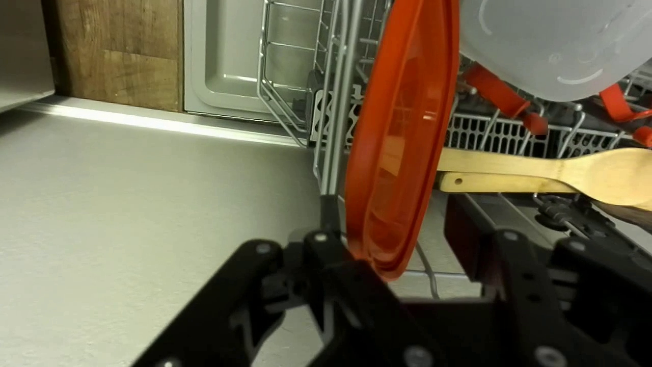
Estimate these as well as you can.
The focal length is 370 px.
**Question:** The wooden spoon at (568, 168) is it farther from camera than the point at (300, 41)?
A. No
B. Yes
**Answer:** A

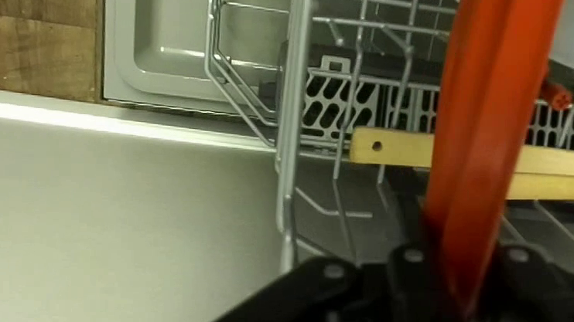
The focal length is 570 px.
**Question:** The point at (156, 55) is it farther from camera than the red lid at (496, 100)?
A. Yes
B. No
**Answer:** A

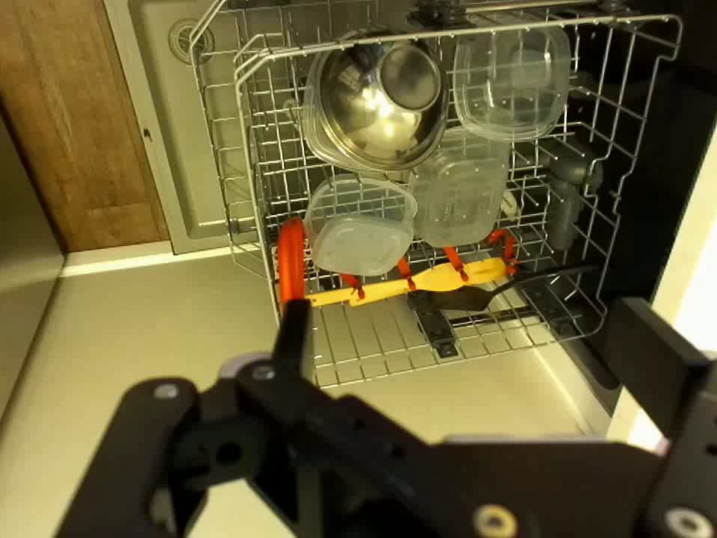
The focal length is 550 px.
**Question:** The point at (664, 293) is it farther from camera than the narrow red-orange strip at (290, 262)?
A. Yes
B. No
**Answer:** B

